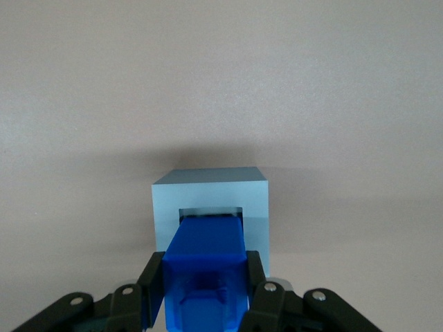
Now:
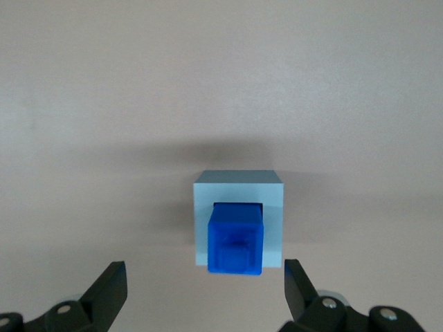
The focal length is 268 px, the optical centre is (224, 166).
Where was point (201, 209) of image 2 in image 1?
[164, 221]
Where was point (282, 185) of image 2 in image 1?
[266, 183]
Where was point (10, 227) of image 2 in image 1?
out of view
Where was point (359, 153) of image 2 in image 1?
[356, 142]
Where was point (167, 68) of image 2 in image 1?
[121, 45]
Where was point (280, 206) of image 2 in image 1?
[265, 210]
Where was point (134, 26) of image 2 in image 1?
out of view
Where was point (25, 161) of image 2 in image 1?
out of view
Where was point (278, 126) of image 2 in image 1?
[260, 113]
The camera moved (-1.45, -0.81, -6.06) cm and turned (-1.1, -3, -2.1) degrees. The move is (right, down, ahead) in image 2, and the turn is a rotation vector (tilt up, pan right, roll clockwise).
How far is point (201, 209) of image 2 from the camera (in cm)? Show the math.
In image 1: (164, 221)
Lens distortion: small
Without the rotation = (164, 221) rotated by (1.1, 3, 2.1) degrees = (177, 213)
Parallax in x = 177 - 201 = -24 px
Pixels from centre = 177 - 224 = -47 px
Depth = (focal length * move right - pixels from centre * move ahead) / parallax = (268 * (-1.45) - (-47) * (-6.06)) / (-24) = (-388.6 - 284.82) / (-24) = -673.42 / (-24) = 28.1 cm
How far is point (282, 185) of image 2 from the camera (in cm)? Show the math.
In image 1: (266, 183)
Lens distortion: small
Without the rotation = (266, 183) rotated by (1.1, 3, 2.1) degrees = (280, 180)
Parallax in y = 180 - 185 = -5 px, too small to triangulate
Estimated depth ~ 26.5 cm
